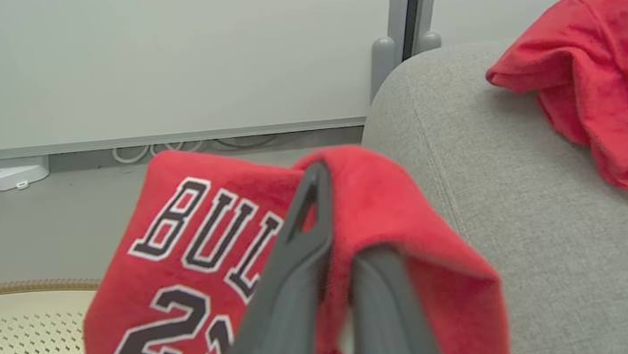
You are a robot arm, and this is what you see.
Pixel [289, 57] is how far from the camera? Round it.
73 cm

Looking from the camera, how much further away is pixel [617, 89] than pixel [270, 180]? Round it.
15 cm

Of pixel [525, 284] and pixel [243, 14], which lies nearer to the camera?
pixel [525, 284]

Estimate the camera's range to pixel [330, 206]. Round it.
8 cm

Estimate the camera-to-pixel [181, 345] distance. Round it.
11 cm

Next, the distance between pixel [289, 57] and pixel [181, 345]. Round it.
66 cm

